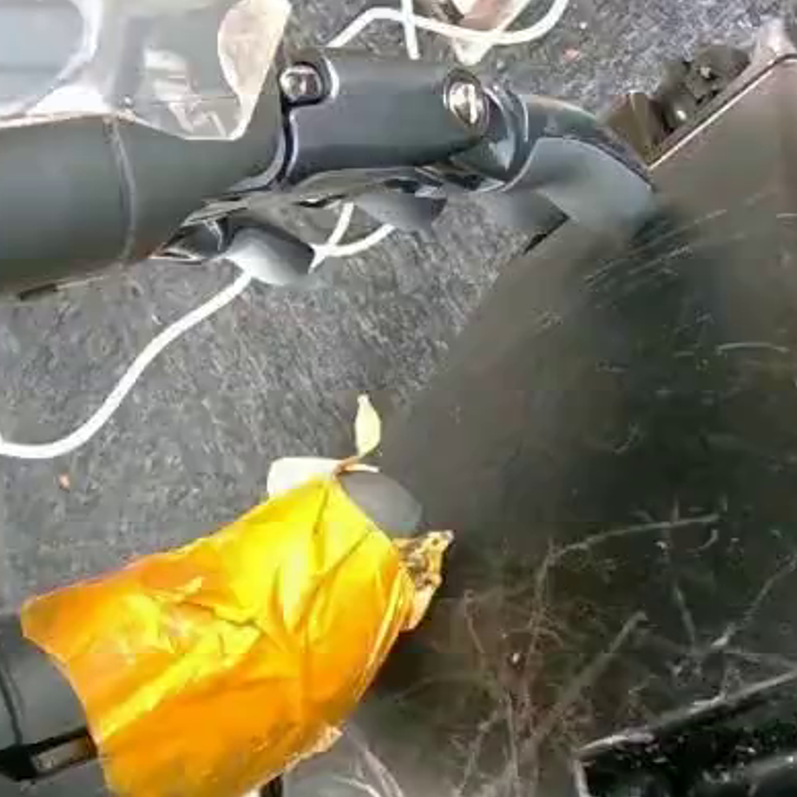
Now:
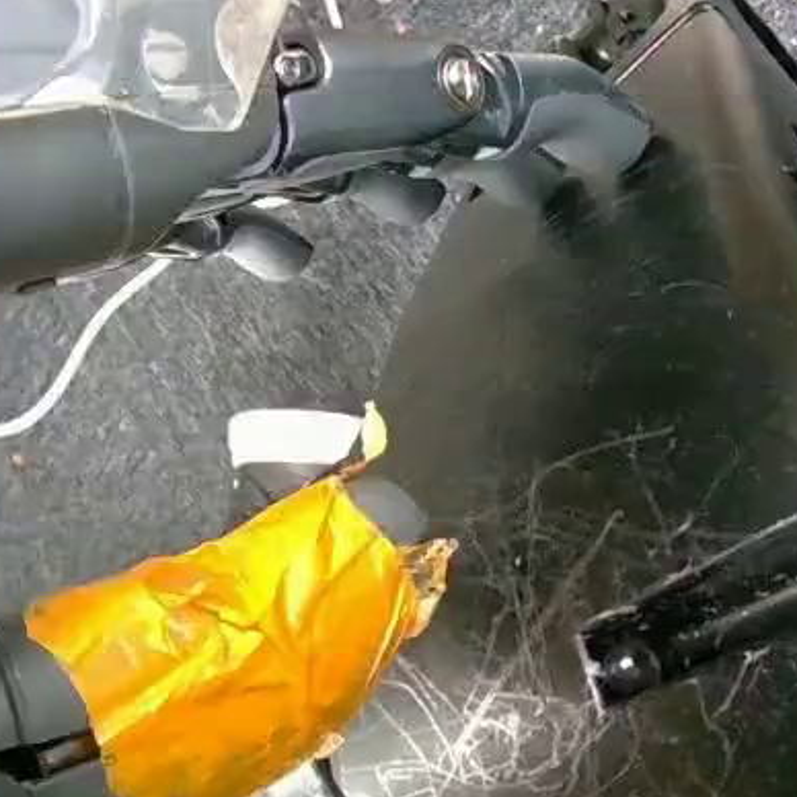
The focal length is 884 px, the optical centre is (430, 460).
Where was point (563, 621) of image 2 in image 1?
[561, 740]
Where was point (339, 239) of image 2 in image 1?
[401, 292]
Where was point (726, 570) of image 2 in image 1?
[769, 703]
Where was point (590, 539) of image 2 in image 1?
[603, 642]
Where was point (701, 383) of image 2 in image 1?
[757, 464]
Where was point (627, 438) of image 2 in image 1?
[660, 524]
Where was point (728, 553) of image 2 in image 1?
[774, 683]
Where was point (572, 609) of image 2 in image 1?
[573, 726]
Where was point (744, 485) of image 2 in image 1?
out of view
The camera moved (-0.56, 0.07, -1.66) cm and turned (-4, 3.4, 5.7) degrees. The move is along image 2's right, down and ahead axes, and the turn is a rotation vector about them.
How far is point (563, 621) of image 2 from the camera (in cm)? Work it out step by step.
In image 1: (561, 740)
Lens distortion: small
Corrected for the turn = (561, 740) rotated by (4, -3.4, -5.7) degrees = (529, 660)
Disparity in y = 660 - 621 = 39 px
Pixels from centre = 660 - 460 = 200 px
Depth = (focal length × move down - pixels from centre × move ahead) / disparity = (884 × 0.07 - 200 × (-1.66)) / 39 = (61.88 - (-332)) / 39 = 393.88 / 39 = 10.1 cm
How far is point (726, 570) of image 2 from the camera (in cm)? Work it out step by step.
In image 1: (769, 703)
Lens distortion: small
Corrected for the turn = (769, 703) rotated by (4, -3.4, -5.7) degrees = (724, 603)
Disparity in y = 603 - 570 = 33 px
Pixels from centre = 603 - 460 = 143 px
Depth = (focal length × move down - pixels from centre × move ahead) / disparity = (884 × 0.07 - 143 × (-1.66)) / 33 = (61.88 - (-237.38)) / 33 = 299.26 / 33 = 9.1 cm
